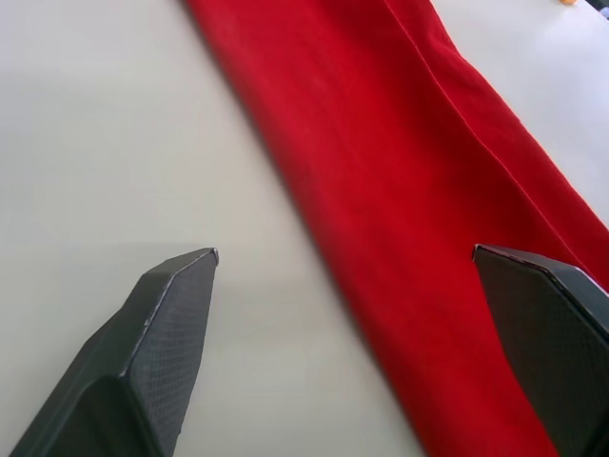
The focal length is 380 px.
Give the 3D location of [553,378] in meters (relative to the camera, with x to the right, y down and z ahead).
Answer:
(0.045, 0.027, 0.066)

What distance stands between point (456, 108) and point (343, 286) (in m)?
0.127

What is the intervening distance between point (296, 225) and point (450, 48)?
147 millimetres

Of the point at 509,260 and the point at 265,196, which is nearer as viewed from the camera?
the point at 509,260

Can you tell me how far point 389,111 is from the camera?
168 mm

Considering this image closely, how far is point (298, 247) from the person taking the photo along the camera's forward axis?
126 mm

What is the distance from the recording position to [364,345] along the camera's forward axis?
0.108 meters

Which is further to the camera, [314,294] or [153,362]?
[314,294]

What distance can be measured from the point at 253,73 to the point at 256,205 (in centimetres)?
5.5

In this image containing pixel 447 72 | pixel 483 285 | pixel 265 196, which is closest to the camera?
pixel 483 285

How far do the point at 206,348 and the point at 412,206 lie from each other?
0.088 m

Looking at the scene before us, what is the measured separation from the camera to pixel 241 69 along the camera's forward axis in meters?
0.149

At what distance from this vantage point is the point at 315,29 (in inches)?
6.71

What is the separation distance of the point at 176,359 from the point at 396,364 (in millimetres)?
61

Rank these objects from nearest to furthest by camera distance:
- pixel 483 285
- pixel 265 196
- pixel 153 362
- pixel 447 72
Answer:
pixel 153 362, pixel 483 285, pixel 265 196, pixel 447 72

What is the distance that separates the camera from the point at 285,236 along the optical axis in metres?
0.130

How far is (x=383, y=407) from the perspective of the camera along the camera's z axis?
106mm

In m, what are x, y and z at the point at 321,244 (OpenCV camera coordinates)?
(0.006, 0.005, 0.120)

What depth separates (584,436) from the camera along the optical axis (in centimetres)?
6.0

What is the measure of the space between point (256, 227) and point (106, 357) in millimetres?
75

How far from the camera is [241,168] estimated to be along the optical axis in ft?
0.458

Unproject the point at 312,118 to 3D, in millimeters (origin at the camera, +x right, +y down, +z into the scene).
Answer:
(3, -42, 144)

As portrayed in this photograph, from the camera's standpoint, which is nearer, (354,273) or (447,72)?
(354,273)
